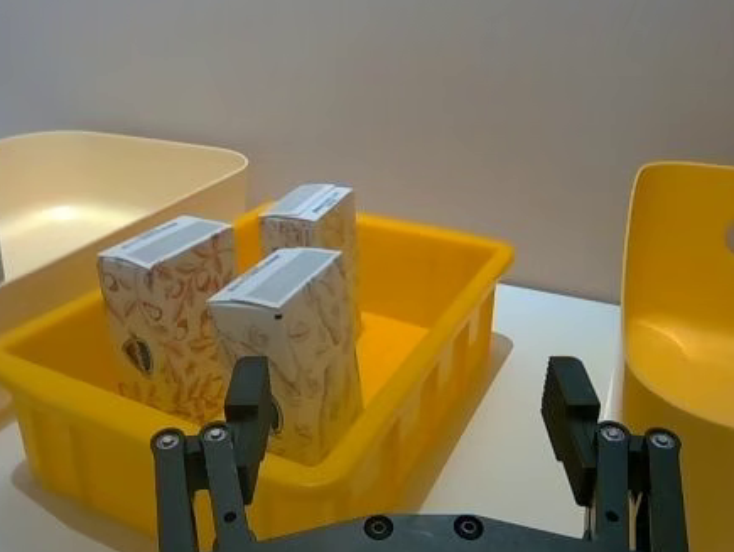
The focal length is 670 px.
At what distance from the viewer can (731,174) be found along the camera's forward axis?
16.22 inches

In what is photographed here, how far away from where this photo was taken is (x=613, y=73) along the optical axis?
43.8 centimetres

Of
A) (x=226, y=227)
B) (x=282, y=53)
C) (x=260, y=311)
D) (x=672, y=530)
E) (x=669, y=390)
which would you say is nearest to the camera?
(x=672, y=530)

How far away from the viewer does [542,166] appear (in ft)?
1.581

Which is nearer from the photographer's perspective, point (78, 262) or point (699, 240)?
point (78, 262)

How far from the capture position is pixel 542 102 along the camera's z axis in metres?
0.463

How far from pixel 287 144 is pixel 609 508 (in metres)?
0.468

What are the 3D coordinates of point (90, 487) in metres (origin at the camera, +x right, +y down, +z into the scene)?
(-0.121, 0.092, 0.293)

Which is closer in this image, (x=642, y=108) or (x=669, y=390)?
(x=669, y=390)

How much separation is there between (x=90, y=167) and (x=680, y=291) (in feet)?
1.703

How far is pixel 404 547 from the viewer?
11.8 centimetres

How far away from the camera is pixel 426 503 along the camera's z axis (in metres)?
0.318

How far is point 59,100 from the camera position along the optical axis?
640mm

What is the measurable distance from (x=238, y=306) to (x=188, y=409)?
97 millimetres

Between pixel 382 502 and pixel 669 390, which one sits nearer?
pixel 382 502

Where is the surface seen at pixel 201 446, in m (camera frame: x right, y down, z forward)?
(-0.037, 0.038, 0.149)

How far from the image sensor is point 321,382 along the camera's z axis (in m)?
0.290

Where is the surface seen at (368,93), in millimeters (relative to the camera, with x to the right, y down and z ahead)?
(1, -142, 512)

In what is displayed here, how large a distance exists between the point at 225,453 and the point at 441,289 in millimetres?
301

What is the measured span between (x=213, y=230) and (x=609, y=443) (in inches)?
9.29

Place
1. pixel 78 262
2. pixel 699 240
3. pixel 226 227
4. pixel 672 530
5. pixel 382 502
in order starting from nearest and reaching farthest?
1. pixel 672 530
2. pixel 382 502
3. pixel 226 227
4. pixel 78 262
5. pixel 699 240

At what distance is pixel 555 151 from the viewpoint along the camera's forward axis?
1.553ft

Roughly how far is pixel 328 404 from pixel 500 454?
10.5 centimetres
